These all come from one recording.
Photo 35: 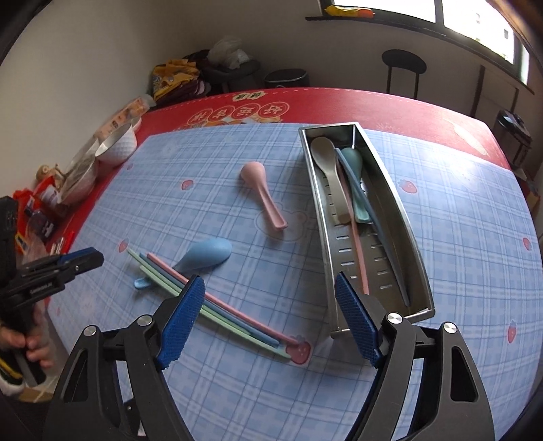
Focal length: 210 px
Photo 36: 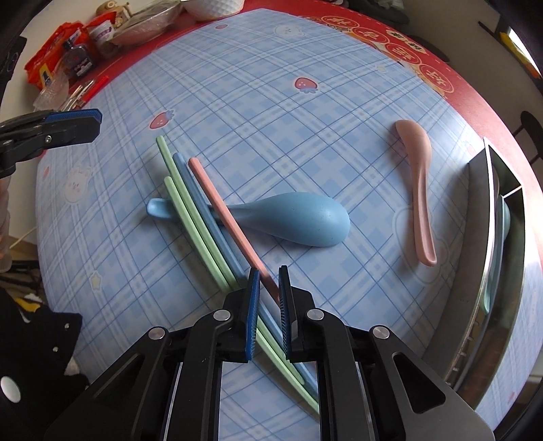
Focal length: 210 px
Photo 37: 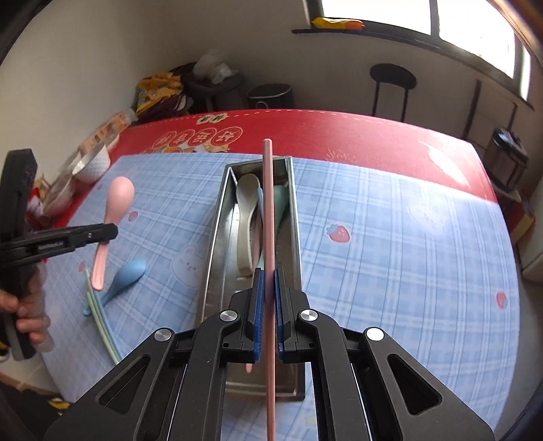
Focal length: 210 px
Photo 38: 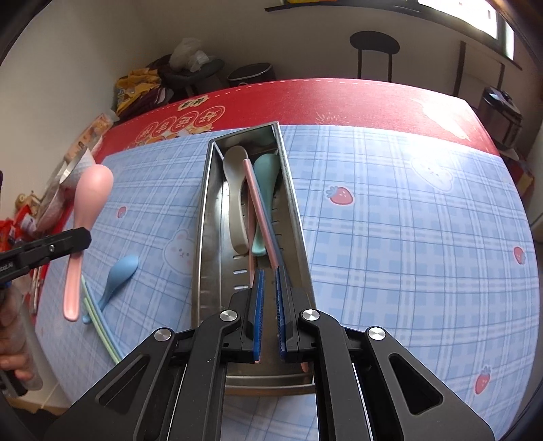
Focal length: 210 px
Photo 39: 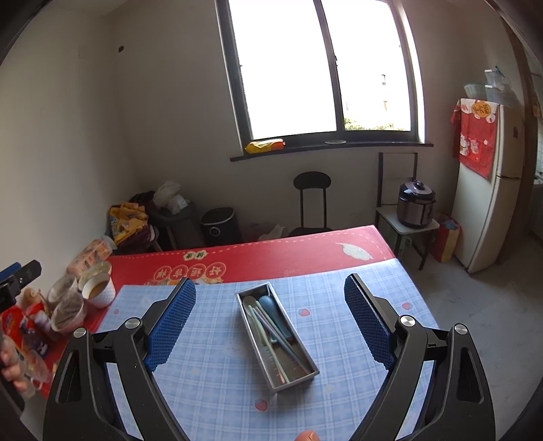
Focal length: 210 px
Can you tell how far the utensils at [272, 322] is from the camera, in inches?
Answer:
17.6 inches
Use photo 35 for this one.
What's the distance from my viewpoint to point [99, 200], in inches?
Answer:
16.4 inches
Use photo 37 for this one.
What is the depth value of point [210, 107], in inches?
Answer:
41.3 inches
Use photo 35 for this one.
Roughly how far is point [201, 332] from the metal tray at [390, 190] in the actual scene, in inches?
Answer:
10.2 inches
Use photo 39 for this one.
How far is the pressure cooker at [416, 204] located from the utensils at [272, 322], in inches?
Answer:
44.6 inches
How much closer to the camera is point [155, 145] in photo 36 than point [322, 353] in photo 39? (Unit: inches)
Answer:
7.8 inches
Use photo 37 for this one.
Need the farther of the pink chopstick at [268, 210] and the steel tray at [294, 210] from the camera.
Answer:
the steel tray
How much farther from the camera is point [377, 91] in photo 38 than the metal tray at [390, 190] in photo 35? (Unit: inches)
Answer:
4.3 inches
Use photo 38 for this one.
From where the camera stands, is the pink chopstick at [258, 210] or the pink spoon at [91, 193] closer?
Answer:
the pink spoon
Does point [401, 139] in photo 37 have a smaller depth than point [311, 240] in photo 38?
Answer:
no
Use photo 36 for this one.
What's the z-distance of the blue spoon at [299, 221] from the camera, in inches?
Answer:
5.0 inches
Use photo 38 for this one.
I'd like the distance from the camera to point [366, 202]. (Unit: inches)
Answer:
8.0 inches
